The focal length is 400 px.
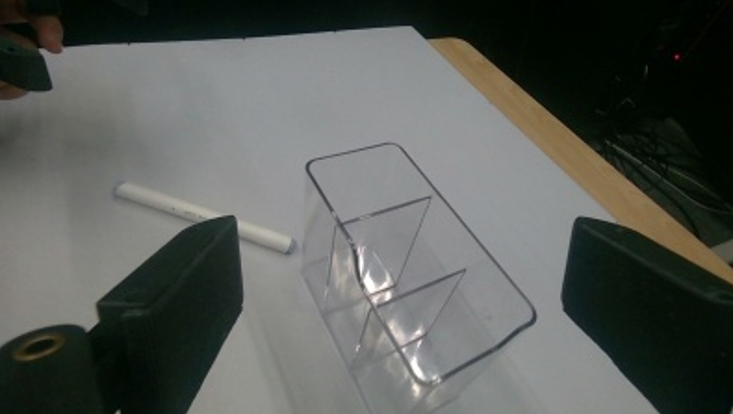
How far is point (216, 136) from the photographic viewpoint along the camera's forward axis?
14.74 inches

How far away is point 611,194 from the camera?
44.2 centimetres

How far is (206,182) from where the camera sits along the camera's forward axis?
13.13 inches

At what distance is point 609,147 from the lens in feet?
5.873

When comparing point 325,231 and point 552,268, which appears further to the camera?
point 552,268

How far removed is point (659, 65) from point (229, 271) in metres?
2.120

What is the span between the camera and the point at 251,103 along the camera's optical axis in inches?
16.45

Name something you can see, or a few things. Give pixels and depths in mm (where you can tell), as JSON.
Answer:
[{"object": "pen", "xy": [201, 216]}, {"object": "organizer", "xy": [411, 275], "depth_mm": 276}]

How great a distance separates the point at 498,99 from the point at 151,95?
0.417m

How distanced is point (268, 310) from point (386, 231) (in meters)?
0.095

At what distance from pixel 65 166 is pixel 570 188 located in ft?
1.500

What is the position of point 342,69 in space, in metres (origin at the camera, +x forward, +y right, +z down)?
(0.497, -0.030, -0.169)

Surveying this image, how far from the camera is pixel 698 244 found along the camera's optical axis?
1.348ft

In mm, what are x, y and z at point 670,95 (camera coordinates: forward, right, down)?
(1755, 1307, -478)

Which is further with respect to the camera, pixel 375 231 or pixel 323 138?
pixel 323 138

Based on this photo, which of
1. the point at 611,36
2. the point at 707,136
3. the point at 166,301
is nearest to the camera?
the point at 166,301

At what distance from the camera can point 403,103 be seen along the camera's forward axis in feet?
1.534

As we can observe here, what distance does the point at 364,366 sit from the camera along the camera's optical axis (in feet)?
0.732
